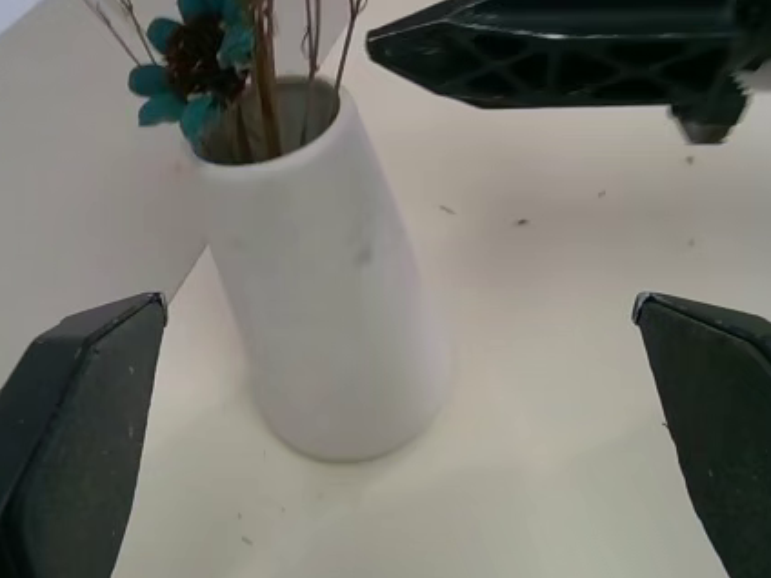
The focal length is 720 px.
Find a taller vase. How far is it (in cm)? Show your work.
Position in the image: (324, 295)
Endpoints: (227, 301), (410, 240)
Apparent size = √((410 - 227)² + (301 - 240)²) = 193 px
True size ≈ 6.8 cm
Distance = focal length × true size / apparent size = 720 × 6.8 / 193 = 25.4 cm
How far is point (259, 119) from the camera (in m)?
0.215
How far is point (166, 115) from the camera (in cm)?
20.5
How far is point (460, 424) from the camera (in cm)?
29.8
